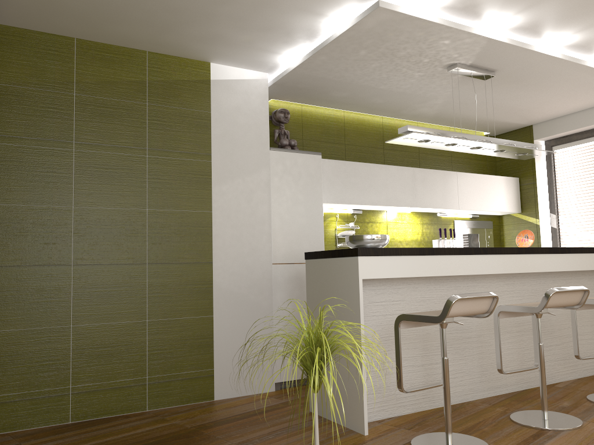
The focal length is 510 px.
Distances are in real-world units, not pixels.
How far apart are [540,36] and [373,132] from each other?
6.74ft

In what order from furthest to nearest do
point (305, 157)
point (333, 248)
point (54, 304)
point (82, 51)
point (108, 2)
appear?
point (333, 248), point (305, 157), point (82, 51), point (54, 304), point (108, 2)

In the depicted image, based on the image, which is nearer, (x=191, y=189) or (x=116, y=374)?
(x=116, y=374)

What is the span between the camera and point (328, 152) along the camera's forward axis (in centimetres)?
536

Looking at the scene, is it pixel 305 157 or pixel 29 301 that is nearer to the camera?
pixel 29 301

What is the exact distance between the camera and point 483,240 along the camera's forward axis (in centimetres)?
636

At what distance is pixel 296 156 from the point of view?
4626 mm

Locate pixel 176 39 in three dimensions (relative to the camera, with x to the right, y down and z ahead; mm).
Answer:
(-905, -1374, 3851)

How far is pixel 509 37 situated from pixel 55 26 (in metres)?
3.35

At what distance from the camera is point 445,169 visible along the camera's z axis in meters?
6.18

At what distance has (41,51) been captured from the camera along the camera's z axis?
12.0 feet

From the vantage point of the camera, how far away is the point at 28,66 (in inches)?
142

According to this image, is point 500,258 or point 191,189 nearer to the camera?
point 500,258

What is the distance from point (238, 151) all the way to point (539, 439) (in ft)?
9.80

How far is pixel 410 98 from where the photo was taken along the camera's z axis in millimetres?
5091

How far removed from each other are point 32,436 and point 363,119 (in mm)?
4200

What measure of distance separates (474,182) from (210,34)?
11.7 ft

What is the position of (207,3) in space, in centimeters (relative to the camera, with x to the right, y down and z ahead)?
(-58, -143, 335)

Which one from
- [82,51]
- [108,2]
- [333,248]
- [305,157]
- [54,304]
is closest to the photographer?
[108,2]

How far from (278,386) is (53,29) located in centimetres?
325

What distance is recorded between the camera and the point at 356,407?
3182 mm

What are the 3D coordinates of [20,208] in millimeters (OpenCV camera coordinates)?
(-1884, -97, 3507)

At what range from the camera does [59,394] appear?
3516mm
